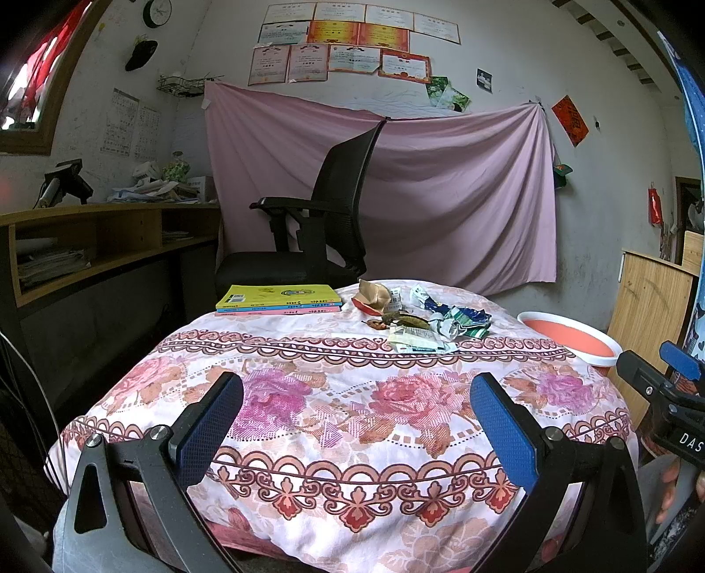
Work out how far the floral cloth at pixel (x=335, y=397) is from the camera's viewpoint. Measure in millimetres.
About 216 mm from the camera.
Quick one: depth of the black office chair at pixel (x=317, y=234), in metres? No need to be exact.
Its depth is about 0.65 m.
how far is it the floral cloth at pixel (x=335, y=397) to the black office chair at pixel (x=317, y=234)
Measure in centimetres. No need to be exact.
I get 50 cm.
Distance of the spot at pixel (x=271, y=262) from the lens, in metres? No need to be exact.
0.84 m.
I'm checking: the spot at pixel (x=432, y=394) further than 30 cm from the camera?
No
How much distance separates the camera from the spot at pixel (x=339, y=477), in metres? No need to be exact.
Looks like 0.15 m.
